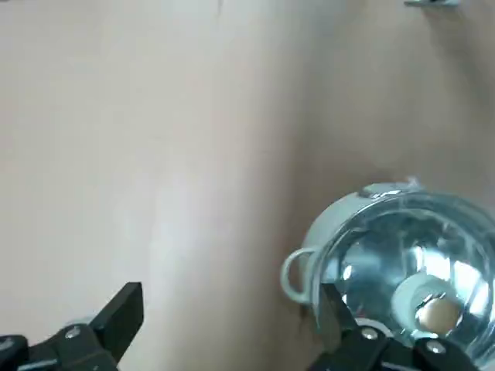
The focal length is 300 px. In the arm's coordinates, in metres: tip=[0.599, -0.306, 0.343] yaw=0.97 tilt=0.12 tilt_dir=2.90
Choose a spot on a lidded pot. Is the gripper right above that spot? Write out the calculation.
Lidded pot: at (401, 263)
Where the gripper would land: (255, 217)
Offset right in the picture ~ 0.197 m
Offset up in the picture ~ -0.053 m
Picture right, in the arm's axes = (cos(yaw), sin(yaw)) = (cos(0.97), sin(0.97)) = (0.565, 0.825)
Picture up, in the arm's axes = (-sin(yaw), cos(yaw)) = (-0.825, 0.565)
Move = offset right * picture right + offset up * picture up = 0.197 * (0.565, 0.825) + (-0.053) * (-0.825, 0.565) = (0.155, 0.133) m
Goal = tip + move = (0.599, -0.306) + (0.155, 0.133) = (0.754, -0.173) m
Distance to move = sqrt(0.155**2 + 0.133**2) = 0.204 m
Lined up (within 0.02 m)? 0.204 >= 0.02, so no
